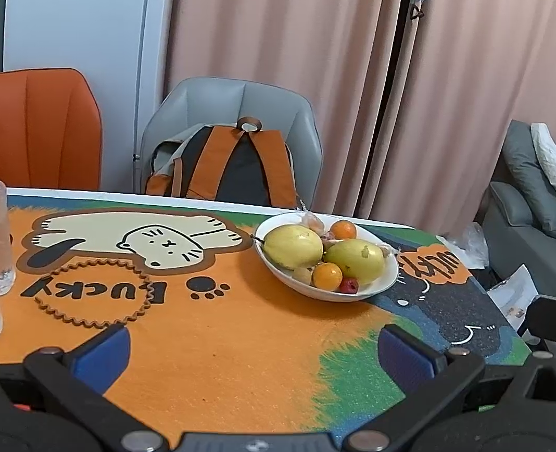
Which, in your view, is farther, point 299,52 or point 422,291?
point 299,52

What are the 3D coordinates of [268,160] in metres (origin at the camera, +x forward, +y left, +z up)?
(0.927, 0.021, 0.158)

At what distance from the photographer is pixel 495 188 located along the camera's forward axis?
200.5cm

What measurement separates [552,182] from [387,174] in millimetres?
1012

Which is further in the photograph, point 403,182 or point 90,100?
point 403,182

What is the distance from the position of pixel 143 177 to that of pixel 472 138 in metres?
1.724

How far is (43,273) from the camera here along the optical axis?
0.423 m

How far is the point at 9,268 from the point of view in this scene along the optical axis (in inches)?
14.75

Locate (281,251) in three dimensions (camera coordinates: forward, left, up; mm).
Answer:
(498, -4, -32)

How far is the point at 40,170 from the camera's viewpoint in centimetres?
99.5

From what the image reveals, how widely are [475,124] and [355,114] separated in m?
0.726

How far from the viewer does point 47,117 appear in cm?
95.8

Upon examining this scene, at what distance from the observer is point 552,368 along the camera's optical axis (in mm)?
75

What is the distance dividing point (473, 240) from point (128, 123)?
6.082 ft

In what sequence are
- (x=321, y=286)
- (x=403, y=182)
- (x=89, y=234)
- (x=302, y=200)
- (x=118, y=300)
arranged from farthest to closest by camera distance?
(x=403, y=182) > (x=302, y=200) > (x=89, y=234) > (x=321, y=286) > (x=118, y=300)

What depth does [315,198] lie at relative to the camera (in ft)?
6.313

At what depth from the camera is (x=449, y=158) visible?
1.904 m

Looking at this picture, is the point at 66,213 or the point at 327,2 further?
the point at 327,2

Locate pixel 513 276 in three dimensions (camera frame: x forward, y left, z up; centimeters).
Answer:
(166.6, -117.7, -24.4)

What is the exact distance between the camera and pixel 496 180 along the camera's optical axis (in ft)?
6.842

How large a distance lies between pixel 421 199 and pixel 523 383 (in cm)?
207.0

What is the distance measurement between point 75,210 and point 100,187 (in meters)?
0.555

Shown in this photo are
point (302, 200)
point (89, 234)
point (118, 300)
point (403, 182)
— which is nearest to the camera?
point (118, 300)
